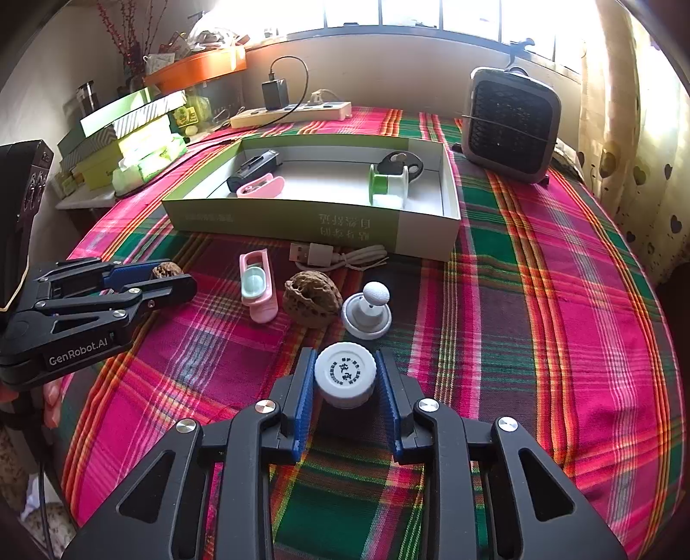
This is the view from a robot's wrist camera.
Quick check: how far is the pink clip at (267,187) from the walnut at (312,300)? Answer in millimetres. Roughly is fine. about 141 millimetres
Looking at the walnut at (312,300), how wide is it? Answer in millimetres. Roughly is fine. about 28 millimetres
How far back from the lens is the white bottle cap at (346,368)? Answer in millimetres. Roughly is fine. about 109 millimetres
